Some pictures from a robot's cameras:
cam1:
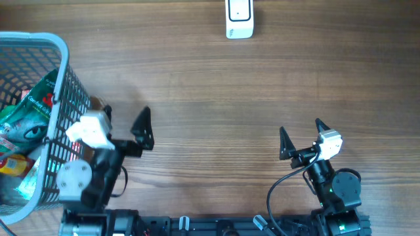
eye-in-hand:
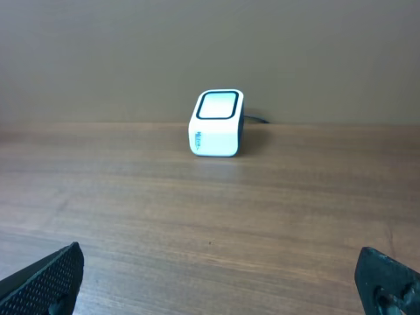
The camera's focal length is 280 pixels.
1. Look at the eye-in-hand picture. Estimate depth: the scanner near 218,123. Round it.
0.50 metres
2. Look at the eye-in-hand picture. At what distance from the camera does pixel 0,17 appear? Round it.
0.69 metres
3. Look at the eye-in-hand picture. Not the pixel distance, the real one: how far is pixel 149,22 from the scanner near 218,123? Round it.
0.28 metres
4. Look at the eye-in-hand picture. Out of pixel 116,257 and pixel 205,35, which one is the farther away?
Pixel 205,35
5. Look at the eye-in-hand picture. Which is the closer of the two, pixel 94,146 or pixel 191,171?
Pixel 191,171
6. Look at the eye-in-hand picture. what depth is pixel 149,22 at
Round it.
0.59 metres
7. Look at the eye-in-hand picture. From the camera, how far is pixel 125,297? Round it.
0.29 metres
